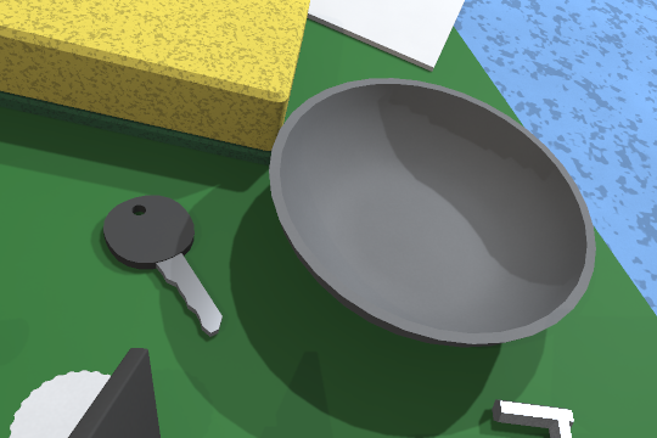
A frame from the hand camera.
axial distance tip to the bowl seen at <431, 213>: 11.4 cm
distance camera to point <139, 127>: 19.8 cm
point <215, 248> or point <378, 413> nearest fingertips: point <378, 413>
